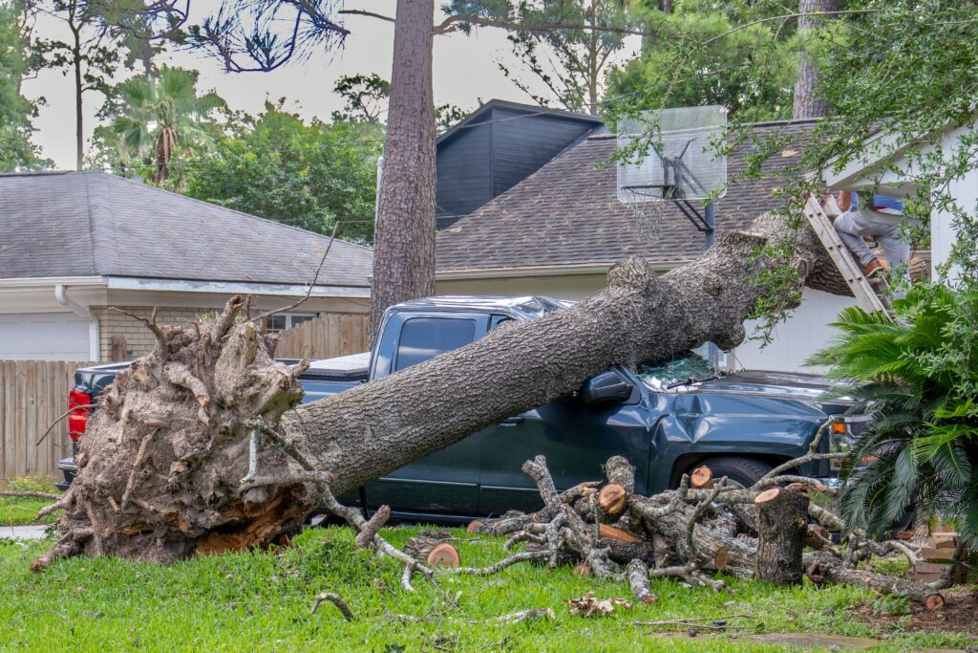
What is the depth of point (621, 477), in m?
14.77
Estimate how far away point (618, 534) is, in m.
14.27
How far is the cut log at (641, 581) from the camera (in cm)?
1290.6
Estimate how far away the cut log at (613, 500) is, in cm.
1393.0
